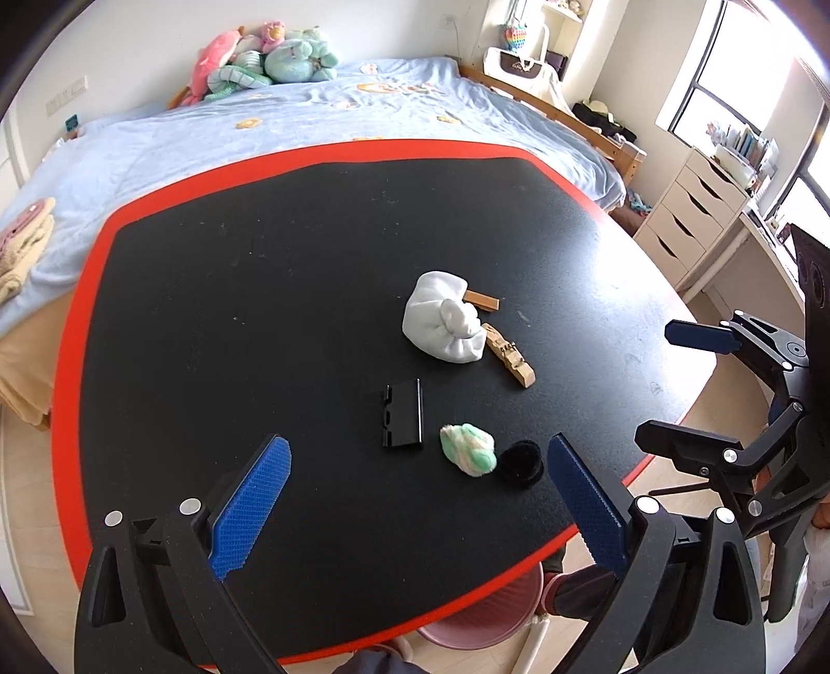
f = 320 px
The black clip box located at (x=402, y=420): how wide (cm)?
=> 2.6 cm
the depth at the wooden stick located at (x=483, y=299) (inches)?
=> 10.1 in
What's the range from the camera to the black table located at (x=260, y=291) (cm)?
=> 23.0 cm
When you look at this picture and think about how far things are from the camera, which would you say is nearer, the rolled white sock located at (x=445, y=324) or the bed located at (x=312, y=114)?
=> The rolled white sock
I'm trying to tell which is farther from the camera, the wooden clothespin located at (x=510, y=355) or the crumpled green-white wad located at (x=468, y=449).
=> The wooden clothespin
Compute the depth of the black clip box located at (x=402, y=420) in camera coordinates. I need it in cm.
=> 19.3 cm
